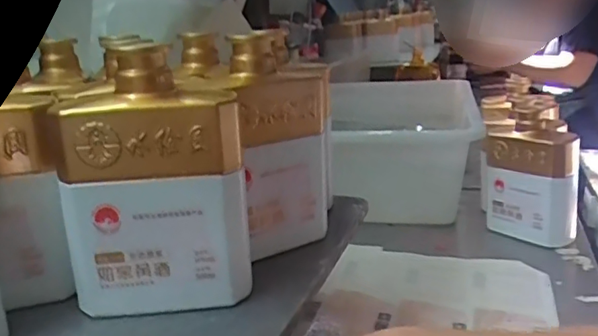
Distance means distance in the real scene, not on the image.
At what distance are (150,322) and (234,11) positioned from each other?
68.5cm

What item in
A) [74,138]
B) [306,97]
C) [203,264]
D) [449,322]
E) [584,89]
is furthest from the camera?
[584,89]

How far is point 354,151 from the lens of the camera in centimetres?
74.2

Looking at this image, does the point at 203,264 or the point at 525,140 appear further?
the point at 525,140

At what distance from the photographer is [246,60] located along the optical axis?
1.236 ft

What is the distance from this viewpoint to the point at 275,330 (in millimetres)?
320

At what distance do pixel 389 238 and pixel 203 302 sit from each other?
16.31 inches

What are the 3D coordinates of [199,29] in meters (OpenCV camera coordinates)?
(-0.154, -0.214, 0.816)

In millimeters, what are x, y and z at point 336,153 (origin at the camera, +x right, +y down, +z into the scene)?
(54, -21, 753)

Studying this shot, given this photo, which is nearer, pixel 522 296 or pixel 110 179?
pixel 110 179

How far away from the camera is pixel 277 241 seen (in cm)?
40.8

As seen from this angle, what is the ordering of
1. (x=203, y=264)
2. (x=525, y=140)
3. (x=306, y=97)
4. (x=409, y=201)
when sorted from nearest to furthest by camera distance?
(x=203, y=264) < (x=306, y=97) < (x=525, y=140) < (x=409, y=201)

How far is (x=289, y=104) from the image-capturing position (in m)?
0.383

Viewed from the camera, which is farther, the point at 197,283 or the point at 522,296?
the point at 522,296

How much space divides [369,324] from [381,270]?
4.23 inches

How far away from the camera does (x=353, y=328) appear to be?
20.69 inches

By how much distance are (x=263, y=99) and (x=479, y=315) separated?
1.087ft

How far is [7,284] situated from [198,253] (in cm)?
13.0

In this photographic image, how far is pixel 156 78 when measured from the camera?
31.4 cm

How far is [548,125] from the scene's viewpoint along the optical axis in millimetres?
651

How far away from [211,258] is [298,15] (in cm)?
149.1

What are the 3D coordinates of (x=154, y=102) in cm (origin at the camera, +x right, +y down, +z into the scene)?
(-8.4, -3.8, 30.8)

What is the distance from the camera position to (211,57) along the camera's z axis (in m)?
0.478
